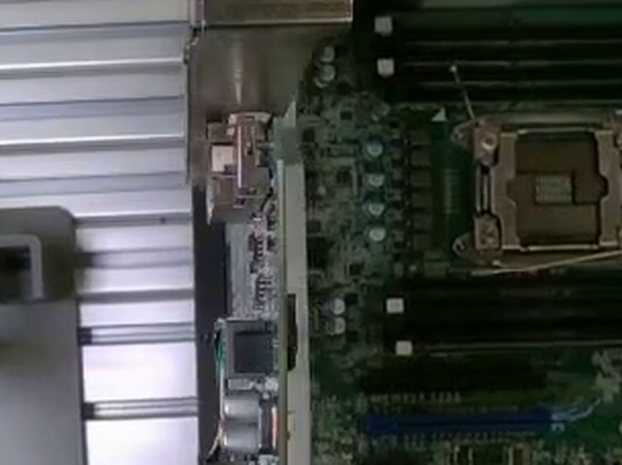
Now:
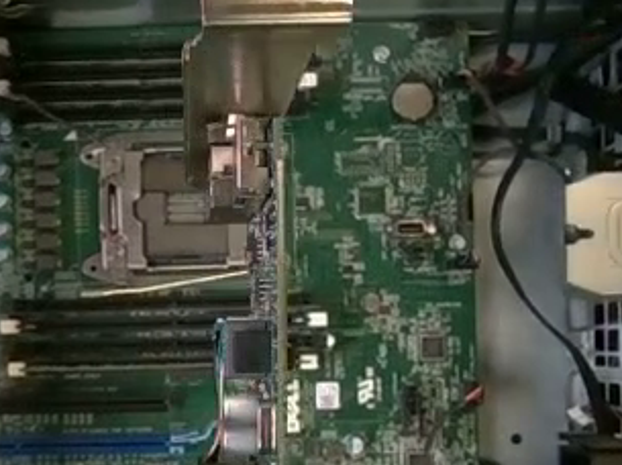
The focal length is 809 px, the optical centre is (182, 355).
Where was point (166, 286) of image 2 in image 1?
[537, 267]
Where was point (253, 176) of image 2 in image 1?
moved
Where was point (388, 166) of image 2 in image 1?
out of view
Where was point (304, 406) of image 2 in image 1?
out of view
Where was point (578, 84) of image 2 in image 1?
out of view
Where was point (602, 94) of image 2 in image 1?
out of view
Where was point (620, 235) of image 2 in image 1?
out of view
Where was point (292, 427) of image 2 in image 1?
out of view
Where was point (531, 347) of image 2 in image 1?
out of view
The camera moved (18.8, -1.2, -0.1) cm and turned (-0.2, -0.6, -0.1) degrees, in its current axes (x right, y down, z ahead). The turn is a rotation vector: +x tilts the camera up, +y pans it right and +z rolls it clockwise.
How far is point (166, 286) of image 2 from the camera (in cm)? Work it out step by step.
In image 1: (537, 267)
Lens distortion: small
With the camera's turn undone = (537, 267) rotated by (0.2, 0.6, 0.1) degrees = (547, 264)
Disparity in x = 547 - 166 = 381 px
Pixels from centre = 547 - 182 = 365 px
Depth = (focal length × move right - pixels from centre × move ahead) / disparity = (809 × 18.8 - 365 × (-0.1)) / 381 = (15209.2 - (-36.5)) / 381 = 15245.7 / 381 = 40.0 cm
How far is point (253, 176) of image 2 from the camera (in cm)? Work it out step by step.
In image 1: it moved, so can't triangulate
Depth by eye ≈ 16.6 cm
